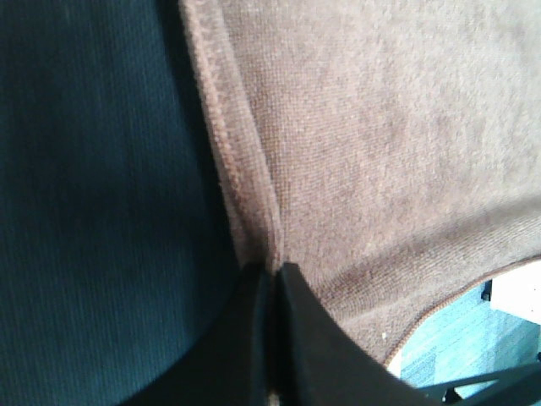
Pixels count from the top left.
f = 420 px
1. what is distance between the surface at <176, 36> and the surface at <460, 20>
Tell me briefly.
155 mm
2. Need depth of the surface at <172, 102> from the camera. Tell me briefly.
Approximately 130 mm.
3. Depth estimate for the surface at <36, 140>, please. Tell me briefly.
It's 110 mm away.
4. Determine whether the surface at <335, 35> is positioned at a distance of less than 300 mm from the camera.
Yep.
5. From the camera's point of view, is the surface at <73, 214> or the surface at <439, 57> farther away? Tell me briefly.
The more distant is the surface at <439, 57>.
